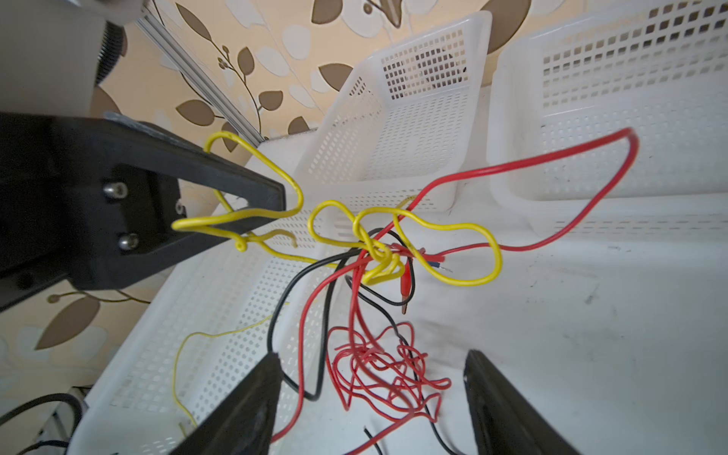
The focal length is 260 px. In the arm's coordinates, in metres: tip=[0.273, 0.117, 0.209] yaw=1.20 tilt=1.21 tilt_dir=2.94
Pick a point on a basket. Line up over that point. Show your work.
Basket: at (630, 67)
Going straight down, the gripper lands at: (464, 416)
Error right in the picture ≈ 0.276 m
Error up in the picture ≈ 0.299 m
Picture right, in the arm's axes = (cos(yaw), sin(yaw)) = (cos(1.20), sin(1.20)) = (0.362, 0.932)
Picture up, in the arm's axes = (-sin(yaw), cos(yaw)) = (-0.932, 0.362)
Move = error right × picture right + error up × picture up = 0.276 × (0.362, 0.932) + 0.299 × (-0.932, 0.362) = (-0.179, 0.365) m
New position = tip + move = (0.273, 0.117) + (-0.179, 0.365) = (0.094, 0.482) m
Length of the move = √((-0.179)² + 0.365²) = 0.407 m
Lined up to begin with (within 0.02 m)? 0.407 ≥ 0.02, so no
